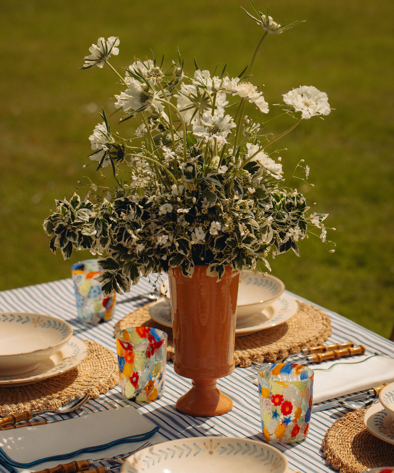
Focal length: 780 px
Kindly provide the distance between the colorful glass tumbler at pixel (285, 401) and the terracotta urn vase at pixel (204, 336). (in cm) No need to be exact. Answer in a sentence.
From the colorful glass tumbler at pixel (285, 401) to the terracotta urn vase at pixel (204, 336) it is 15 centimeters.
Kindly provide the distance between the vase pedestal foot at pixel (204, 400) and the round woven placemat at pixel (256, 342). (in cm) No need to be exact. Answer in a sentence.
From the vase pedestal foot at pixel (204, 400) to the round woven placemat at pixel (256, 342) it is 21 centimeters.
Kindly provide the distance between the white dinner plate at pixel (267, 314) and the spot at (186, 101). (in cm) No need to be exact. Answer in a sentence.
From the white dinner plate at pixel (267, 314) to the spot at (186, 101) it is 47 centimeters.
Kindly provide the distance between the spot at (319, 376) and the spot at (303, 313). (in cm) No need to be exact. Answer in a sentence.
From the spot at (319, 376) to the spot at (303, 313) it is 27 centimeters.
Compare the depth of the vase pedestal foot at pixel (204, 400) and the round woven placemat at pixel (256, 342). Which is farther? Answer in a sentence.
In terms of distance to the camera, between the vase pedestal foot at pixel (204, 400) and the round woven placemat at pixel (256, 342) the larger belongs to the round woven placemat.
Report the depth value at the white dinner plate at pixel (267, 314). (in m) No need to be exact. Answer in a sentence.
The distance between the lens and the white dinner plate at pixel (267, 314) is 1.43 meters.
